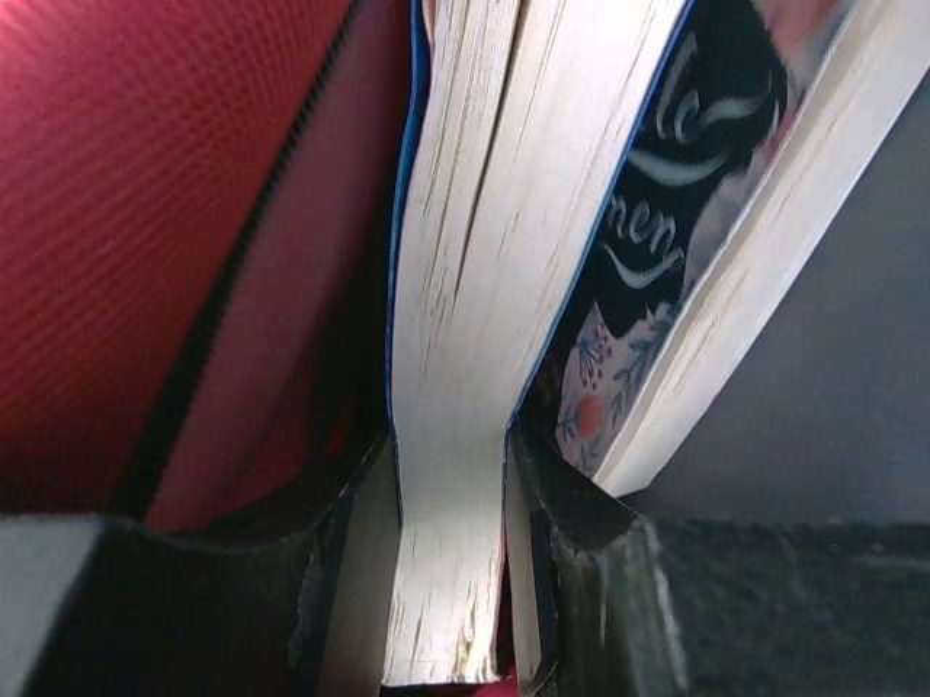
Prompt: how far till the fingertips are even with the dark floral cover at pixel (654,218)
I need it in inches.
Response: 0.5 in

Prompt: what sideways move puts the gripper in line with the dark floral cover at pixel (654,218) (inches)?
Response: 1.6 in right

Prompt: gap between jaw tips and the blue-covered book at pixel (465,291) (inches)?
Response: 2.2 in

